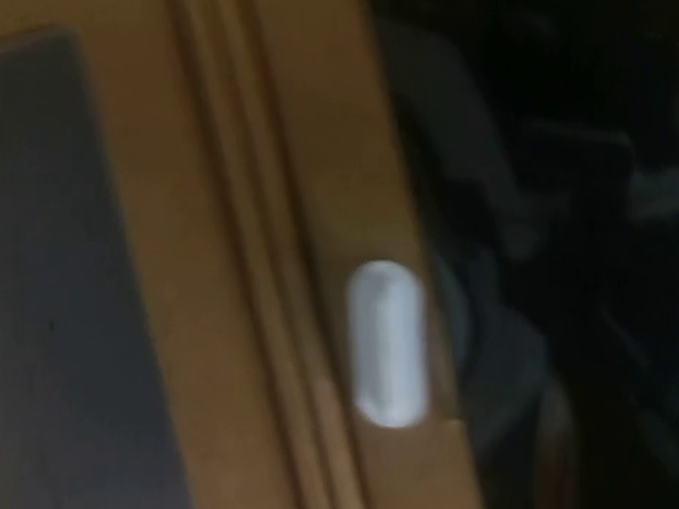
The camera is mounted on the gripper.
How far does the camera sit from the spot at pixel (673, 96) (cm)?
19.6 centimetres.
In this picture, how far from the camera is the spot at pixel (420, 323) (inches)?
8.2 inches.
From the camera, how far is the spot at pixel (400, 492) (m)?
0.214 metres.
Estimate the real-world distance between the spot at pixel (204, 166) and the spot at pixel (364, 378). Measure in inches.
2.5 inches.
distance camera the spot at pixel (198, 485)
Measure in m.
0.221 metres.
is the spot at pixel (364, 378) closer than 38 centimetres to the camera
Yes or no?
Yes.
